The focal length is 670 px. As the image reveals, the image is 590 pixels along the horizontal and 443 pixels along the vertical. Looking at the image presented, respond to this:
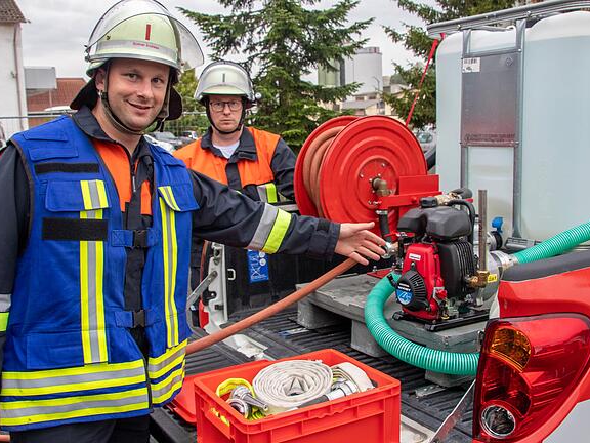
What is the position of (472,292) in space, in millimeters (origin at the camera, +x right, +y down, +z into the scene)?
(733, 294, 2791)

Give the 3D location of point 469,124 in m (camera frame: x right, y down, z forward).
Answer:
(0.90, -0.50, 3.47)

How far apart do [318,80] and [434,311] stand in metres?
10.1

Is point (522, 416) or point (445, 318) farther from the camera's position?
point (445, 318)

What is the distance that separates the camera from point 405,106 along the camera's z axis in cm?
1223

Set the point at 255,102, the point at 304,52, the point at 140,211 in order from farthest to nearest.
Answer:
1. the point at 304,52
2. the point at 255,102
3. the point at 140,211

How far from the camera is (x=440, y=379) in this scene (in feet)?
8.40

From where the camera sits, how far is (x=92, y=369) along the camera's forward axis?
80.8 inches

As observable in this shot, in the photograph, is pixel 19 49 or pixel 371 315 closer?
pixel 371 315

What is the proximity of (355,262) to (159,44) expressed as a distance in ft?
3.93

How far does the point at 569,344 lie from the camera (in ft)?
5.03

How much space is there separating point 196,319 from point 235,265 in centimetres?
62

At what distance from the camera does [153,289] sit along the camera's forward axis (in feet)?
7.22

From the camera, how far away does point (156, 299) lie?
87.5 inches

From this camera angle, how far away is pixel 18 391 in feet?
6.57

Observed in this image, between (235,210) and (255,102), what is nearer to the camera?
(235,210)

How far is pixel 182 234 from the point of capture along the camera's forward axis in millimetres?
2363

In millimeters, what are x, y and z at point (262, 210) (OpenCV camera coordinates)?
(-129, -43, 2686)

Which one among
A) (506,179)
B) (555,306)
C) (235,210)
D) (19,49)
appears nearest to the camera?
(555,306)

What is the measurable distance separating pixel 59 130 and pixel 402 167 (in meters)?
1.69

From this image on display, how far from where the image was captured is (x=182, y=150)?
4.77 meters

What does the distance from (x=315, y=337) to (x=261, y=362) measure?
738 mm

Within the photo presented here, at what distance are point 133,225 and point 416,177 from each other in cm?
149
